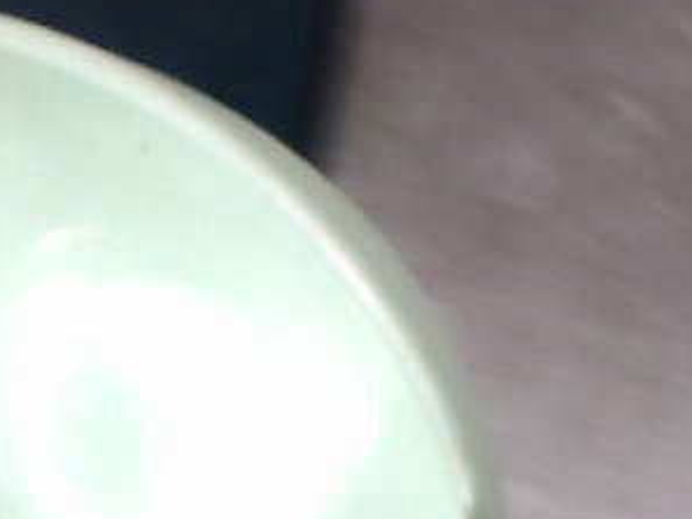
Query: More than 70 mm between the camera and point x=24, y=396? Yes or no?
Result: Yes
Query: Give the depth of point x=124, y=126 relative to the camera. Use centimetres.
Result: Approx. 13.8 cm
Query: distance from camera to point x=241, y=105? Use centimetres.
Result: Approx. 27.7 cm
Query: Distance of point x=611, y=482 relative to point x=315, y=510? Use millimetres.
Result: Approx. 116 mm
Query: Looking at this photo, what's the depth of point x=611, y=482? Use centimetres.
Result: Approx. 24.6 cm
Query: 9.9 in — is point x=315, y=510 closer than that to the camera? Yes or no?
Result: Yes
